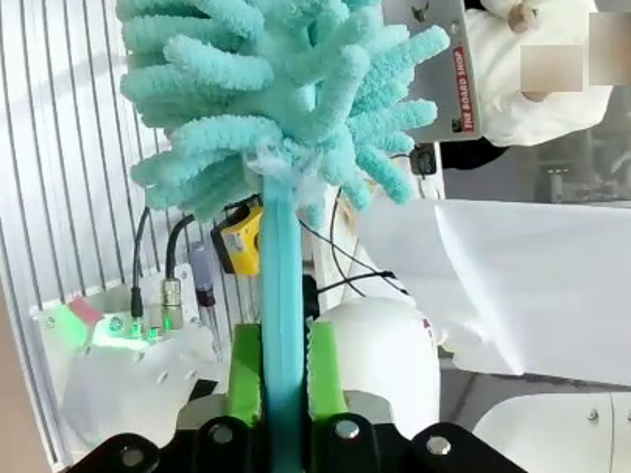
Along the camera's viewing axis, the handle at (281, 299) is 5.0 inches out.
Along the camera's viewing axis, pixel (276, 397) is 4.7 inches out.
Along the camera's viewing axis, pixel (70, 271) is 23.2 inches out.
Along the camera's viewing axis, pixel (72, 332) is 22.8 inches out.
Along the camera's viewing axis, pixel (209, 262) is 30.5 inches out.
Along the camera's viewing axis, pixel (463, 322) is 32.5 inches out.
